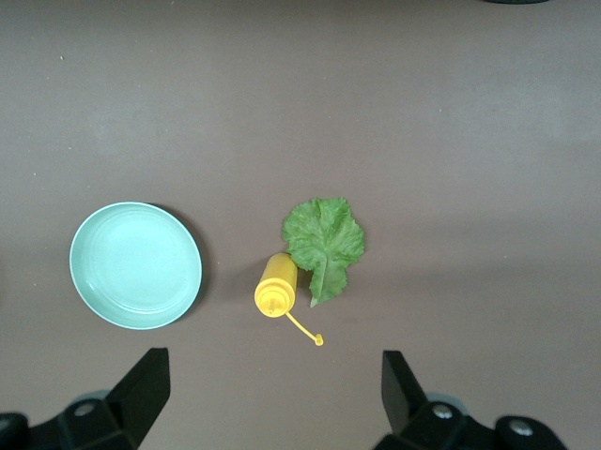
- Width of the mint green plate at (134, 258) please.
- 197 millimeters
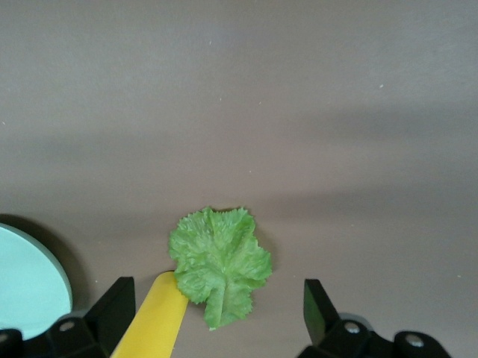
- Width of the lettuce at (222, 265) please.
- 103 millimeters
